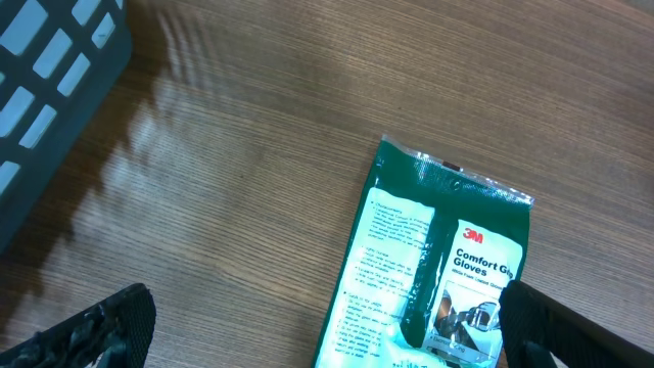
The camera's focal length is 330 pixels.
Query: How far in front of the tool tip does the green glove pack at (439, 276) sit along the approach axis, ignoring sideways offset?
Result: 113 millimetres
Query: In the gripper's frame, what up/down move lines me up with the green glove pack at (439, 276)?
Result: down 91 millimetres
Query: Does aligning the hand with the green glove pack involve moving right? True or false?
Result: true
